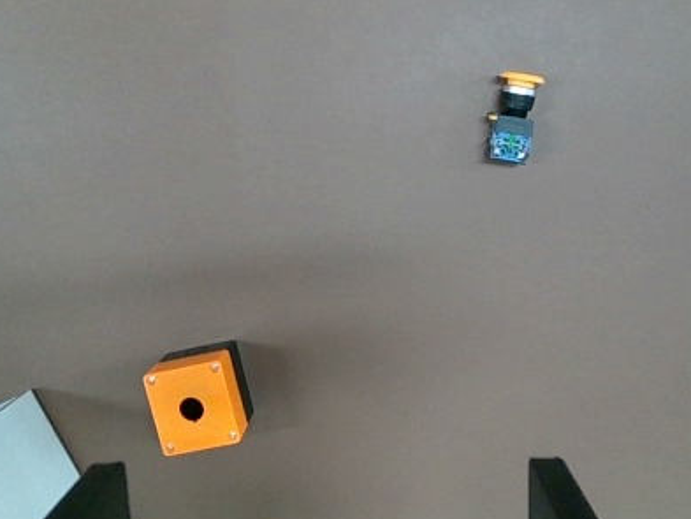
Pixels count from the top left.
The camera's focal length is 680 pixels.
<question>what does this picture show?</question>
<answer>a plain grey-brown surface with an orange and black box that has a hole in its face, a push button with an orange-yellow cap, part of a pale object at the left edge, and two dark gripper fingers at the bottom.</answer>
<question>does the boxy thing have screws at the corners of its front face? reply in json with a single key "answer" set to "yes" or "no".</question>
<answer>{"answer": "yes"}</answer>
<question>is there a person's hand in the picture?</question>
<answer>no, there isn't</answer>
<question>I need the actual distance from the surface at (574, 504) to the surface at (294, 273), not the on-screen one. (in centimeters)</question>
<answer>52.6 centimetres</answer>
